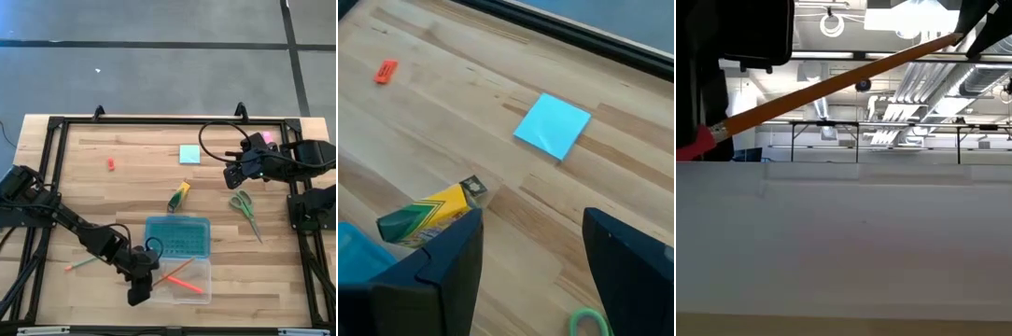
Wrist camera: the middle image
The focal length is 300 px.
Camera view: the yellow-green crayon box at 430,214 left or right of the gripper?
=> Left, I think.
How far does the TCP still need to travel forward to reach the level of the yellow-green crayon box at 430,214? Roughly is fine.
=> Looks like 0.19 metres.
